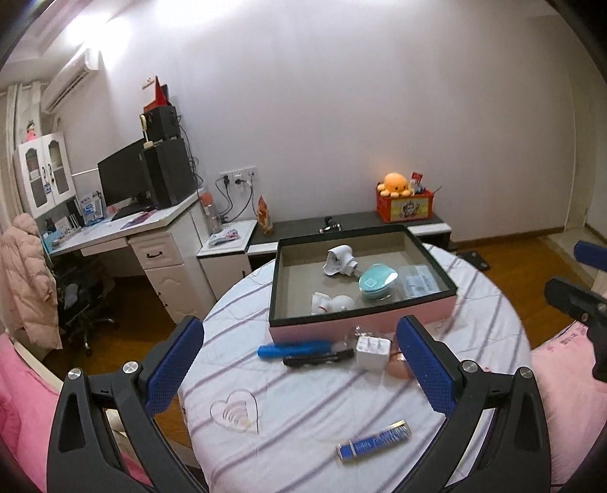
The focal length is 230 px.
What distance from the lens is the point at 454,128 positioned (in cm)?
115.6

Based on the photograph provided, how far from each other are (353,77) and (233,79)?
703mm

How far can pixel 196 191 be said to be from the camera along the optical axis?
132.7 centimetres

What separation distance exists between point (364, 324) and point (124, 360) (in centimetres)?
156.8

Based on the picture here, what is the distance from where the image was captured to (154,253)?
3.425 feet

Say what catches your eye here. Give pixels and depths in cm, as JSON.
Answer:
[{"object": "table", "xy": [492, 304], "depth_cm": 28.8}, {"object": "white charger", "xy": [372, 352], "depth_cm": 24.1}, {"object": "pink box", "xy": [361, 322], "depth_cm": 29.3}]

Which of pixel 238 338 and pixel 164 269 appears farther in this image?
pixel 164 269

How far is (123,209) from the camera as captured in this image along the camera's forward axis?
1.36 metres

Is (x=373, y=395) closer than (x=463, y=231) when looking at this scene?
Yes

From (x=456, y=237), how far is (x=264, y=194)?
4.878ft

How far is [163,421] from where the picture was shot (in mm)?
756

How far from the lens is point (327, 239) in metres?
0.49

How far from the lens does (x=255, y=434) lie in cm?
20.1

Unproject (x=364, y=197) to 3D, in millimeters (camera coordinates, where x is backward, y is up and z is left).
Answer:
(-1431, 339, -429)

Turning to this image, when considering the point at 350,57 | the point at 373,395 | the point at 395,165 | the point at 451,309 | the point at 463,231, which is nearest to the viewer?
the point at 373,395

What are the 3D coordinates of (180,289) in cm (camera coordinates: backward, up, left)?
(-117.1, -22.2, 65.5)

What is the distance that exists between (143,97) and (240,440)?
1530 millimetres

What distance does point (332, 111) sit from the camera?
118.1 cm
